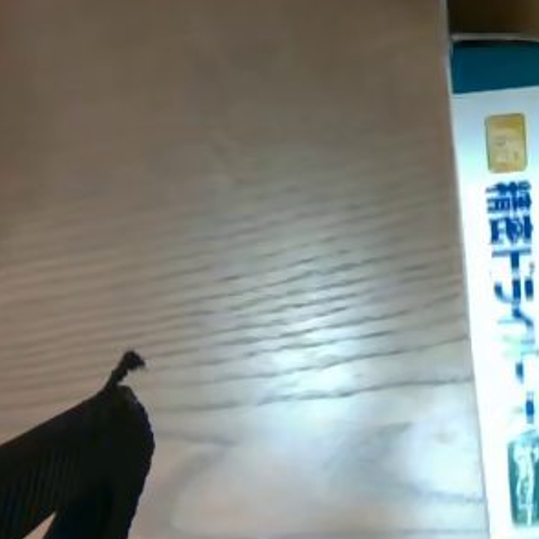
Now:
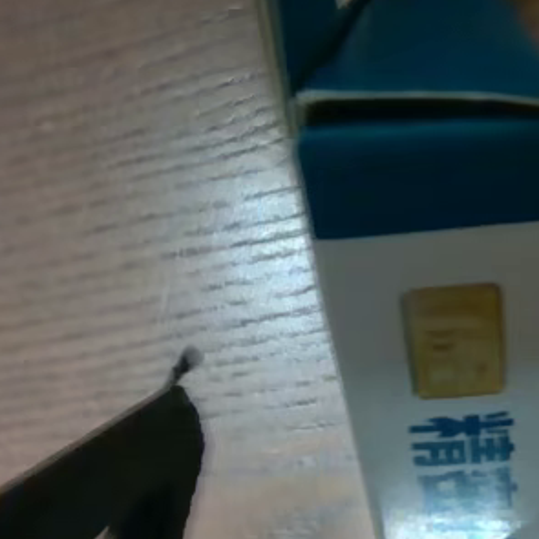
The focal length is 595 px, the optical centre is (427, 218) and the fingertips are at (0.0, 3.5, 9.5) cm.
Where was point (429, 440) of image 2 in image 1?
[494, 197]
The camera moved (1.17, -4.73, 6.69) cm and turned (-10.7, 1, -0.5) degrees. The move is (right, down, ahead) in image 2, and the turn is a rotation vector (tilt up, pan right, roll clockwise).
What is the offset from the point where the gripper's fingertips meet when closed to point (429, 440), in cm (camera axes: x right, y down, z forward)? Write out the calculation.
Same point in image 1: (494, 197)
Lens distortion: small
With the camera's turn undone = (494, 197) rotated by (10.7, -1, 0.5) degrees = (486, 84)
Parallax in y = 84 - 440 = -356 px
Pixels from centre = 84 - 218 = -134 px
Depth = (focal length * move down - pixels from centre * move ahead) / parallax = (595 * (-4.73) - (-134) * 6.69) / (-356) = (-2814.35 - (-896.46)) / (-356) = -1917.89 / (-356) = 5.4 cm
Right of the camera = (x - centre x) * depth / focal length = (429 - 427) * 5.4 / 595 = 0.0 cm
Down from the camera = (y - centre y) * depth / focal length = (440 - 218) * 5.4 / 595 = 2.0 cm
From the fingertips = (right, down, depth) - fingertips = (0.0, 2.0, 5.4) - (0.0, 3.5, 9.5) = (0.0, -1.5, -4.1) cm
Is that point where the fingertips would close? no
